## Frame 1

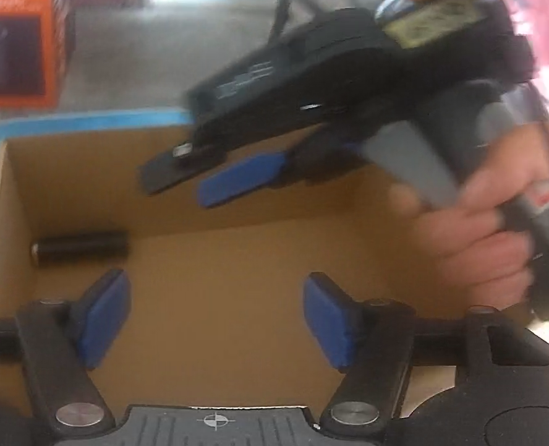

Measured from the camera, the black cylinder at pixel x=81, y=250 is 33.5 centimeters away.
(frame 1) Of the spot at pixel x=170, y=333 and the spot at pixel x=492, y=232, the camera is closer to the spot at pixel x=492, y=232.
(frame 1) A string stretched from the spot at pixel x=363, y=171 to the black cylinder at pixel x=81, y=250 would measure 25.8 centimeters.
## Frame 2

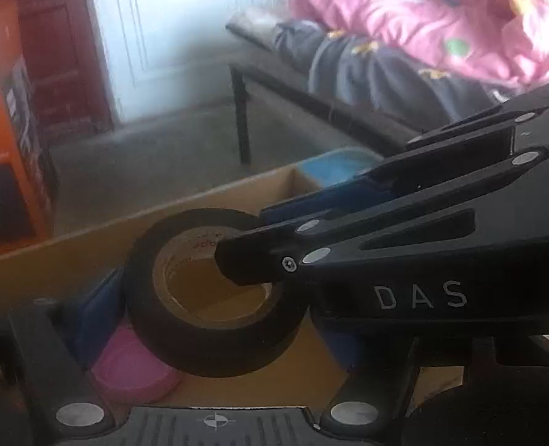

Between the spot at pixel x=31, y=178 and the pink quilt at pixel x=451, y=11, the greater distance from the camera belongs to the spot at pixel x=31, y=178.
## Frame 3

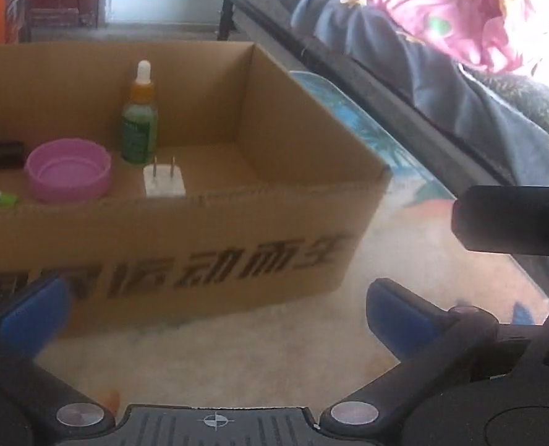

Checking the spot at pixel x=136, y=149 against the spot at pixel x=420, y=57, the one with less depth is the spot at pixel x=136, y=149.
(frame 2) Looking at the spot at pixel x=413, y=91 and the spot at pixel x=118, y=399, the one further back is the spot at pixel x=413, y=91.
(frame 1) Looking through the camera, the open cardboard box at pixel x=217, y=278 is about 35.8 centimeters away.
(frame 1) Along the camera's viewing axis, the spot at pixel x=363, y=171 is 42.7 centimeters out.
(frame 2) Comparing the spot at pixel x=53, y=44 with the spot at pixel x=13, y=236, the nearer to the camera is the spot at pixel x=13, y=236.
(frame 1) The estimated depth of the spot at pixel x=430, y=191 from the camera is 19.3 centimeters.
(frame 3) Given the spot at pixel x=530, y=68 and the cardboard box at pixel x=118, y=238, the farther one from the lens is the spot at pixel x=530, y=68.
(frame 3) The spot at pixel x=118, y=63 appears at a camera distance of 36.0 centimeters.
